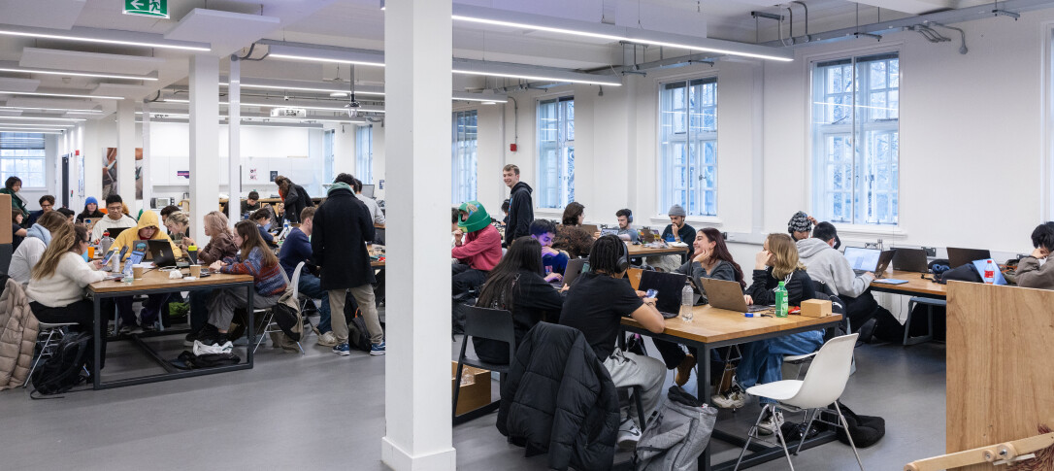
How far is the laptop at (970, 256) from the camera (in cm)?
666.4
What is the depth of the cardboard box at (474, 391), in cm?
477.7
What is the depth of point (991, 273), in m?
6.04
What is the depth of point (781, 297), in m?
4.33
